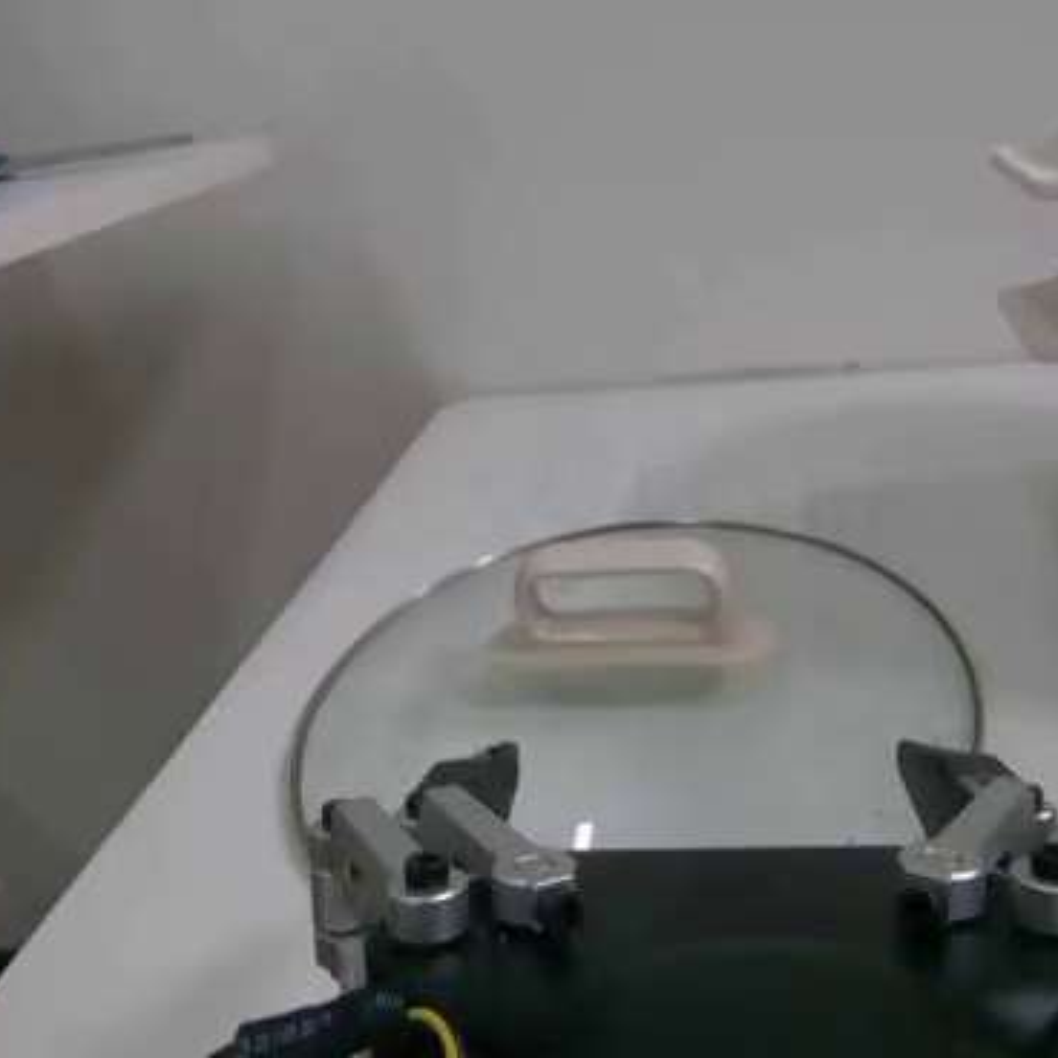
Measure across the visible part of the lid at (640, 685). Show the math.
Real span: about 28.7 cm
Endpoints: (323, 685), (976, 685)
Span in pixels = 976 - 323 = 653 px
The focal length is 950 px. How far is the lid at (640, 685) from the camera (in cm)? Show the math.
Depth = focal length * real span / span in pixels = 950 * 28.7 / 653 = 41.8 cm
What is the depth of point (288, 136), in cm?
67.6
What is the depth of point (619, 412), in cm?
69.3
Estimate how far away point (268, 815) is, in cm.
36.6
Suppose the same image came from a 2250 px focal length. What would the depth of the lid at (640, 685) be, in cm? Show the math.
Depth = focal length * real span / span in pixels = 2250 * 28.7 / 653 = 98.9 cm
